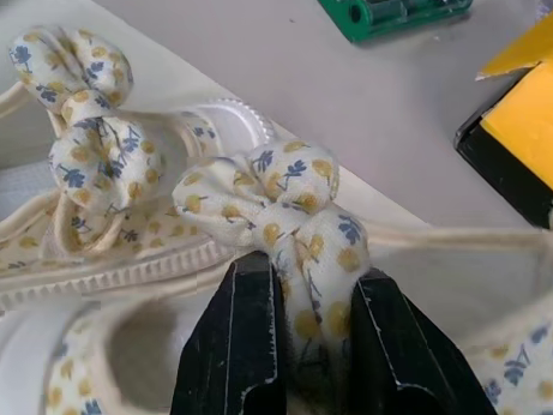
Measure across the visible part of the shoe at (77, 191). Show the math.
Physical size ≈ 9.9 cm
Edges: (44, 28), (98, 290)
Size in pixels = √((98 - 44)² + (290 - 28)²) = 268 px
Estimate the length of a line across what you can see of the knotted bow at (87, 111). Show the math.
Physical size ≈ 6.9 cm
Edges: (67, 30), (116, 224)
Size in pixels = √((116 - 67)² + (224 - 30)²) = 200 px
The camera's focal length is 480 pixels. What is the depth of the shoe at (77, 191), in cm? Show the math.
Depth = focal length · physical size / size in pixels = 480 · 9.9 / 268 = 17.7 cm
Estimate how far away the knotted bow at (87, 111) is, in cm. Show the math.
Depth = focal length · physical size / size in pixels = 480 · 6.9 / 200 = 16.6 cm
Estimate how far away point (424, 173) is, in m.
0.271
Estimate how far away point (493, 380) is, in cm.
9.7
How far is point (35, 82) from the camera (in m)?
0.153
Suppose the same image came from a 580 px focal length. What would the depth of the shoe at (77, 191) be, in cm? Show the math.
Depth = focal length · physical size / size in pixels = 580 · 9.9 / 268 = 21.4 cm
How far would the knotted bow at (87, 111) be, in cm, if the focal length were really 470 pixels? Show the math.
Depth = focal length · physical size / size in pixels = 470 · 6.9 / 200 = 16.2 cm
